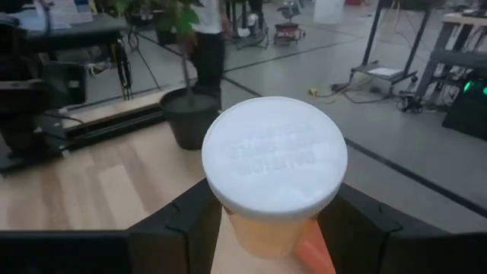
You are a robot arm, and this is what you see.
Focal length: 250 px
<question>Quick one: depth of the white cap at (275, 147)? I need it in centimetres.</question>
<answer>Along the camera's viewing axis, the white cap at (275, 147) is 7.6cm out.</answer>
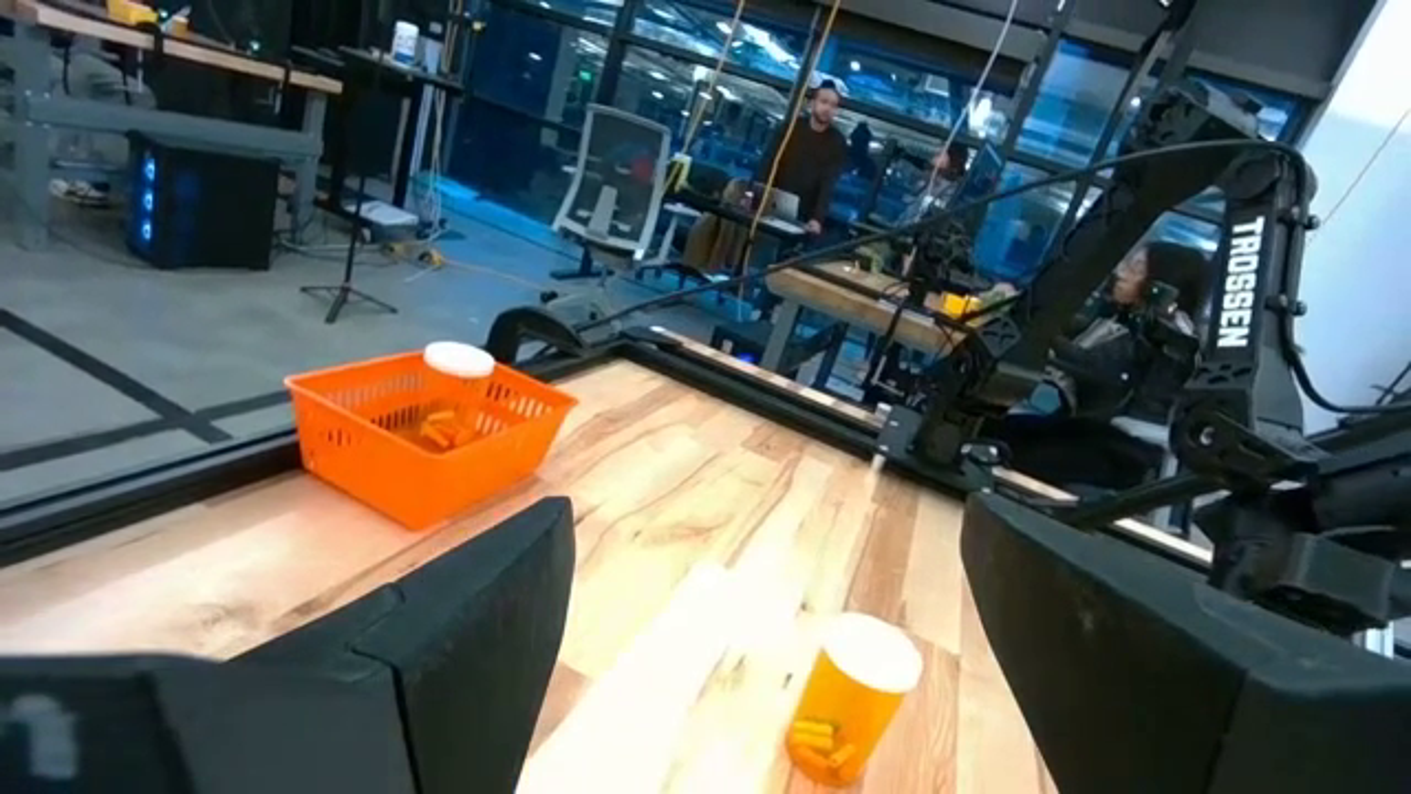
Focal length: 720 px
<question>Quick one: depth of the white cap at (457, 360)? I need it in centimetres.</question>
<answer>Along the camera's viewing axis, the white cap at (457, 360) is 47.3cm out.</answer>
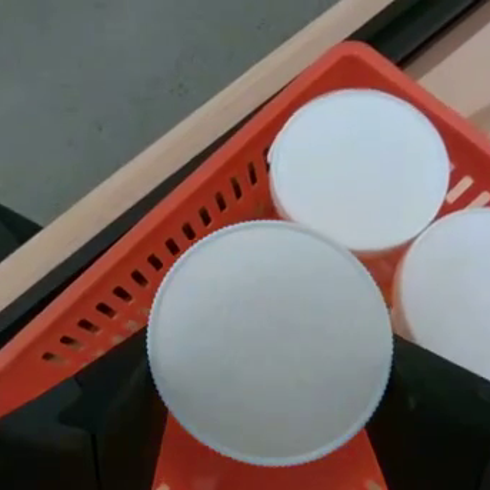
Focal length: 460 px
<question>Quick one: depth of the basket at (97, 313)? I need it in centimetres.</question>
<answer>Along the camera's viewing axis, the basket at (97, 313) is 13.4cm out.</answer>
